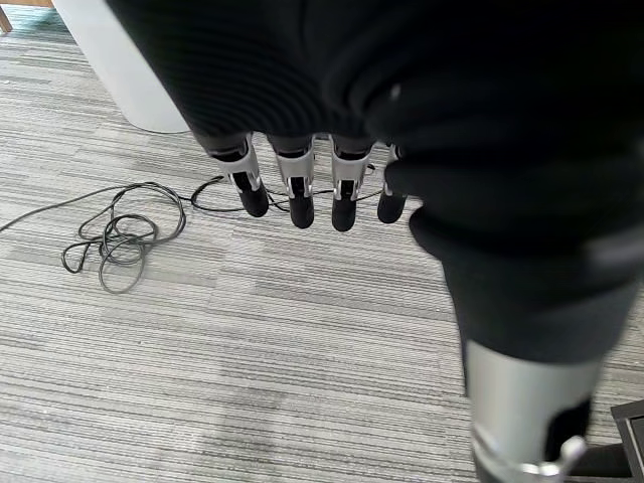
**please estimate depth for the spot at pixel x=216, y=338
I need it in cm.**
Approximately 58.0 cm.

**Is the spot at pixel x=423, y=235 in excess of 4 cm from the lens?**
Yep.

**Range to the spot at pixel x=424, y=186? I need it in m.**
Approximately 0.065 m.

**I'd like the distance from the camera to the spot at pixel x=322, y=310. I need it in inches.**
Approximately 24.6 in.

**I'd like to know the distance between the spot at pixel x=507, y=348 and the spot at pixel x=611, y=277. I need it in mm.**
Approximately 22 mm.

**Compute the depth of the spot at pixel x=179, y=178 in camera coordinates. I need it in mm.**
Approximately 787 mm.

